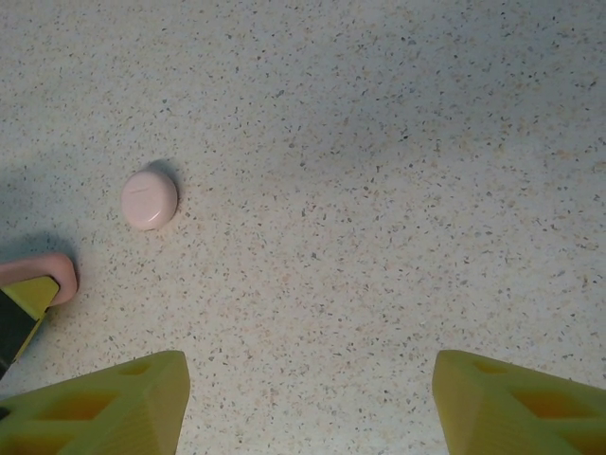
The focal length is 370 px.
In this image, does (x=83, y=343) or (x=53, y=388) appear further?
(x=83, y=343)

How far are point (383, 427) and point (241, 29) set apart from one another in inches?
12.47

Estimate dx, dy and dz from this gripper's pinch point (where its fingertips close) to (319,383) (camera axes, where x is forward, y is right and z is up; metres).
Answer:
(0.156, 0.009, -0.068)

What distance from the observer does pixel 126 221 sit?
318mm

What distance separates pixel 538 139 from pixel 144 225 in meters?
0.283

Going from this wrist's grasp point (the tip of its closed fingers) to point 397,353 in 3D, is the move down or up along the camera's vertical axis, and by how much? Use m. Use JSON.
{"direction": "down", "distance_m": 0.043}

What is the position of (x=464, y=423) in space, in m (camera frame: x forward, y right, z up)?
(0.077, 0.033, -0.040)

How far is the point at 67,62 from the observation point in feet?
1.199

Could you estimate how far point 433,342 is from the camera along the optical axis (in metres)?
0.231

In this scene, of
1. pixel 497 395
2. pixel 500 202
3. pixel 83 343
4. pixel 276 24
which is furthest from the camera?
pixel 83 343

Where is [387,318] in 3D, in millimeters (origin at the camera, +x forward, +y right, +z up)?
(241, 54, -56)

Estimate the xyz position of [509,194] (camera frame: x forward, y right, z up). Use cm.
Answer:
(22.7, 12.7, 2.3)

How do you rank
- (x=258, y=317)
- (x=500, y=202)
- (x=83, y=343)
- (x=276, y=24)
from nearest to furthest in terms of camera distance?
1. (x=500, y=202)
2. (x=258, y=317)
3. (x=276, y=24)
4. (x=83, y=343)

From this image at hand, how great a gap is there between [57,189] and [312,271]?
26.5 centimetres

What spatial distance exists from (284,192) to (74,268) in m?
0.209

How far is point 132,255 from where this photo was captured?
311mm

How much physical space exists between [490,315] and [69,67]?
1.411 ft

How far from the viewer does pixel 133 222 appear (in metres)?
0.293

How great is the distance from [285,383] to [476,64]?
0.250 metres

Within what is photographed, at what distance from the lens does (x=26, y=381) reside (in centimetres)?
33.2

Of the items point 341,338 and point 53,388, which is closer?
point 53,388

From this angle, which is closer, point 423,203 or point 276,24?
point 423,203

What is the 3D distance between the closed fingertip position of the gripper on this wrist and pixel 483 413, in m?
0.040

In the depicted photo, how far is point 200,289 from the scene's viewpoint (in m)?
0.287

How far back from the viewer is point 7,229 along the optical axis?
1.193ft

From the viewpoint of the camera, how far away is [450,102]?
0.245 metres

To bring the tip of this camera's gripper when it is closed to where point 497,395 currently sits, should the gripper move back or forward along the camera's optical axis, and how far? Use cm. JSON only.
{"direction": "back", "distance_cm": 2.7}
